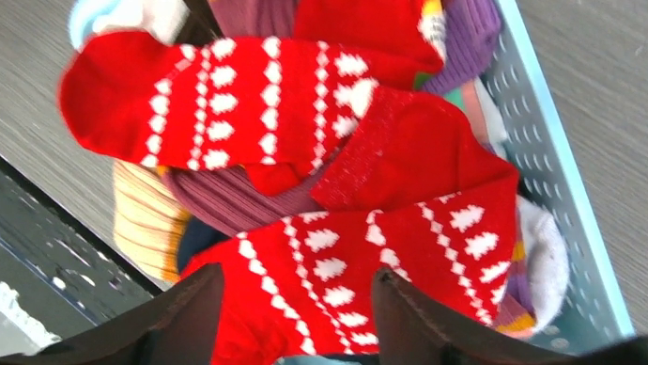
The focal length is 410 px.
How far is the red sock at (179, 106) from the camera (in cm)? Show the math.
Real size ≈ 15.0 cm
Edges: (59, 95), (356, 124)
Size in the image = √((356 − 59)² + (124 − 95)²) = 298 px
Depth = focal length × real size ÷ size in the image = 410 × 15.0 ÷ 298 = 20.6 cm
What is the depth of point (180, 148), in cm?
20.8
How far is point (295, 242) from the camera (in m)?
0.199
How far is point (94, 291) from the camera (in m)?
0.362
